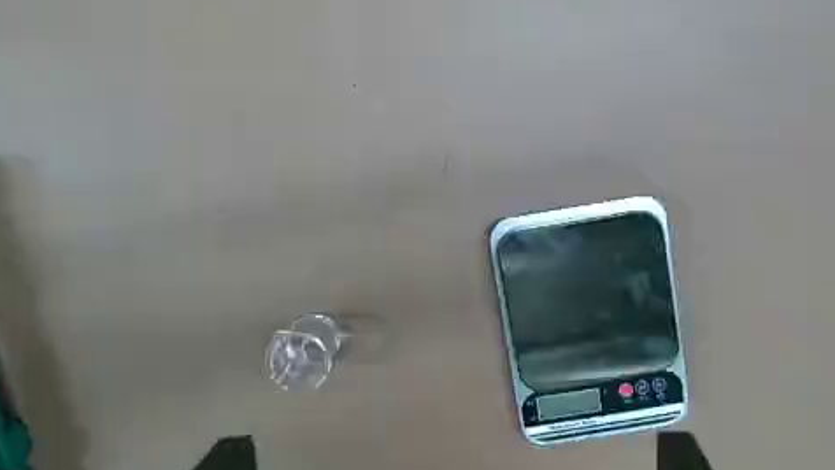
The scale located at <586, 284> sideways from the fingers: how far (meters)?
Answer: Just about 0.077 m to the right.
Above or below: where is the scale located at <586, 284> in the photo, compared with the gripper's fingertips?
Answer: The scale located at <586, 284> appears above the gripper's fingertips in the photo.
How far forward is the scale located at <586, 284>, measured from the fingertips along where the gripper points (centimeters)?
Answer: About 39.3 cm, forward only.
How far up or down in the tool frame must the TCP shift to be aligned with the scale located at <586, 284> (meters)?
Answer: It's 0.061 m down.
